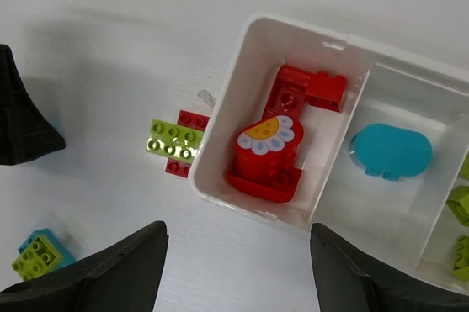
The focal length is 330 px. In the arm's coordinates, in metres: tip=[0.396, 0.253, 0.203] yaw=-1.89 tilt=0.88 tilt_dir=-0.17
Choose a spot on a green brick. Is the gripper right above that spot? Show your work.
Green brick: at (41, 257)
Where the gripper would land: (268, 212)
Offset right in the picture ≈ -0.237 m
Offset up in the picture ≈ -0.053 m
Picture right, in the arm's axes = (cos(yaw), sin(yaw)) = (cos(-1.89), sin(-1.89)) = (-0.314, -0.949)
Picture up, in the arm's axes = (-sin(yaw), cos(yaw)) = (0.949, -0.314)
Move = offset right * picture right + offset up * picture up = -0.237 * (-0.314, -0.949) + (-0.053) * (0.949, -0.314) = (0.024, 0.242) m
Goal = tip + move = (0.396, 0.253) + (0.024, 0.242) = (0.420, 0.495) m
Length of the move = sqrt(0.024^2 + 0.242^2) = 0.243 m
Lined up (within 0.02 m)? 0.243 >= 0.02, so no
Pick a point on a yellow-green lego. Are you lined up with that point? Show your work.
Yellow-green lego: at (173, 141)
Where the gripper would land: (268, 212)
Offset right in the picture ≈ -0.093 m
Offset up in the picture ≈ 0.061 m
Picture right, in the arm's axes = (cos(yaw), sin(yaw)) = (cos(-1.89), sin(-1.89)) = (-0.314, -0.949)
Picture up, in the arm's axes = (-sin(yaw), cos(yaw)) = (0.949, -0.314)
Move = offset right * picture right + offset up * picture up = -0.093 * (-0.314, -0.949) + 0.061 * (0.949, -0.314) = (0.087, 0.069) m
Goal = tip + move = (0.396, 0.253) + (0.087, 0.069) = (0.483, 0.322) m
Length of the move = sqrt(0.087^2 + 0.069^2) = 0.111 m
Lined up (within 0.02 m)? 0.111 >= 0.02, so no
